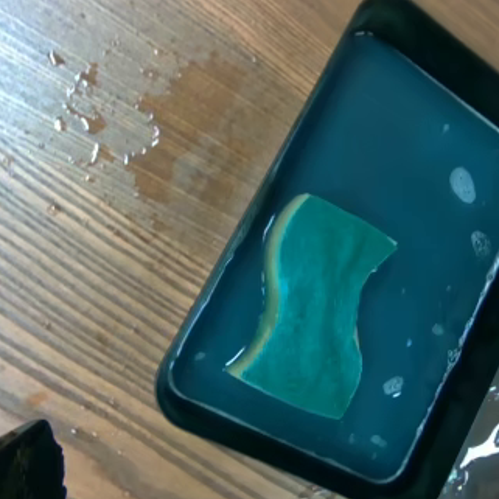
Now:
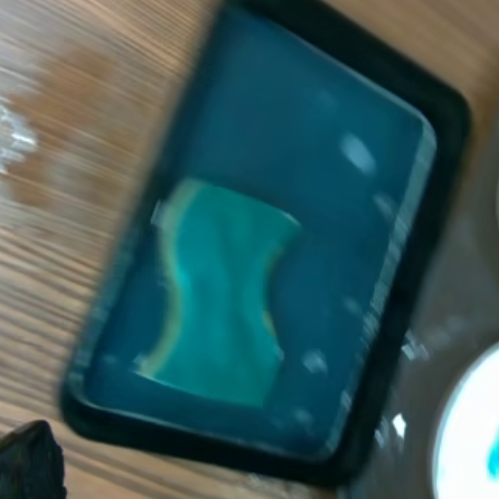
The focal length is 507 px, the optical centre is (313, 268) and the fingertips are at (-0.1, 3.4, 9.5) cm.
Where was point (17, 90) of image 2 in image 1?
[157, 92]
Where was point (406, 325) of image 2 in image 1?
[496, 366]
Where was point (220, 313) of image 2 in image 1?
[313, 325]
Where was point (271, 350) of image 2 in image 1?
[356, 368]
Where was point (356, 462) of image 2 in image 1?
[425, 496]
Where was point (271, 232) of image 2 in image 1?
[370, 252]
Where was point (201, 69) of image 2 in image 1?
[323, 87]
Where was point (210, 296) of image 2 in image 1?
[306, 306]
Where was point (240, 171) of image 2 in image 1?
[347, 189]
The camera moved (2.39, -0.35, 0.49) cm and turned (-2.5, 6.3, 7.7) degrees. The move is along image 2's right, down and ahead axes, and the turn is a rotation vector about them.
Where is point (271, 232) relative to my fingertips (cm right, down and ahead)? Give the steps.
In image 1: (370, 252)
Lens distortion: small
Corrected for the turn = (370, 252) rotated by (2.5, -6.3, -7.7) degrees = (310, 226)
Disparity in x = 310 - 271 = 39 px
Pixels from centre = 310 - 313 = -3 px
Depth = (focal length * move right - pixels from centre * move ahead) / disparity = (507 * 2.39 - (-3) * 0.49) / 39 = (1211.73 - (-1.47)) / 39 = 1213.2 / 39 = 31.1 cm
Right of the camera = (x - centre x) * depth / focal length = (271 - 313) * 31.1 / 507 = -2.6 cm
Down from the camera = (y - centre y) * depth / focal length = (232 - 268) * 31.1 / 507 = -2.2 cm
Offset = (right, down, depth) - fingertips = (-2.6, -2.2, 31.1) - (-0.1, 3.4, 9.5) = (-2.5, -5.6, 21.6) cm
Between the fingers? no
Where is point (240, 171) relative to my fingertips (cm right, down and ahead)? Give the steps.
In image 1: (347, 189)
Lens distortion: small
Corrected for the turn = (347, 189) rotated by (2.5, -6.3, -7.7) degrees = (279, 166)
Disparity in x = 279 - 240 = 39 px
Pixels from centre = 279 - 313 = -34 px
Depth = (focal length * move right - pixels from centre * move ahead) / disparity = (507 * 2.39 - (-34) * 0.49) / 39 = (1211.73 - (-16.66)) / 39 = 1228.39 / 39 = 31.5 cm
Right of the camera = (x - centre x) * depth / focal length = (240 - 313) * 31.5 / 507 = -4.5 cm
Down from the camera = (y - centre y) * depth / focal length = (171 - 268) * 31.5 / 507 = -6.0 cm
Offset = (right, down, depth) - fingertips = (-4.5, -6.0, 31.5) - (-0.1, 3.4, 9.5) = (-4.4, -9.4, 22.0) cm
Between the fingers? no
